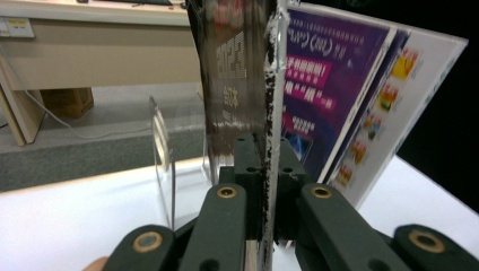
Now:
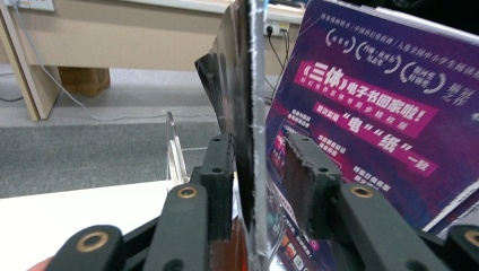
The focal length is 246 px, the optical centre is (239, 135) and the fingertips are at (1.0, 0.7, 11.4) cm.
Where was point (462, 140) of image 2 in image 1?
[346, 79]
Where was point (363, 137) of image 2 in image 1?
[295, 96]
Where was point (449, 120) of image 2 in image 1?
[337, 68]
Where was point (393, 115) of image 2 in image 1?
[309, 75]
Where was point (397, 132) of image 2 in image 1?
[312, 86]
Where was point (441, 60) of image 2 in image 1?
[328, 30]
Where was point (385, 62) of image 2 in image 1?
[301, 39]
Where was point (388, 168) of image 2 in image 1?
[311, 113]
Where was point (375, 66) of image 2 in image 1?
[295, 43]
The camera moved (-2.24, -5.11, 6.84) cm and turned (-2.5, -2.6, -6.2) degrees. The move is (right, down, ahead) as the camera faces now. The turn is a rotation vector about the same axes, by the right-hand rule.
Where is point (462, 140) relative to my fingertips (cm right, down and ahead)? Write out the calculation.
Match in image 1: (346, 79)
Lens distortion: small
Corrected for the turn = (346, 79) rotated by (2.5, 2.6, 6.2) degrees = (367, 79)
Shift in x = 367 − 462 = -95 px
Pixels from centre = 367 − 239 = 128 px
Depth = (focal length × move right − pixels from centre × move ahead) / shift = (246 × (-2.24) − 128 × 6.84) / (-95) = (-551.04 − 875.52) / (-95) = -1426.56 / (-95) = 15.0 cm
Right of the camera ≈ 13.8 cm
Down from the camera ≈ 0.3 cm
From the fingertips = (right, down, depth) − fingertips = (13.8, 0.3, 15.0) − (1.0, 0.7, 11.4) = (12.8, -0.4, 3.6) cm
If I closed now, would that point be between the fingertips? no
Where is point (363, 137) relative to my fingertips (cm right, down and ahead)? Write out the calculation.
Match in image 1: (295, 96)
Lens distortion: small
Corrected for the turn = (295, 96) rotated by (2.5, 2.6, 6.2) degrees = (312, 91)
Shift in x = 312 − 363 = -51 px
Pixels from centre = 312 − 239 = 73 px
Depth = (focal length × move right − pixels from centre × move ahead) / shift = (246 × (-2.24) − 73 × 6.84) / (-51) = (-551.04 − 499.32) / (-51) = -1050.36 / (-51) = 20.6 cm
Right of the camera = (x − centre x) × depth / focal length = (363 − 239) × 20.6 / 246 = 10.4 cm
Down from the camera = (y − centre y) × depth / focal length = (137 − 135) × 20.6 / 246 = 0.2 cm
From the fingertips = (right, down, depth) − fingertips = (10.4, 0.2, 20.6) − (1.0, 0.7, 11.4) = (9.4, -0.5, 9.2) cm
If I closed now, would that point be between the fingertips? no
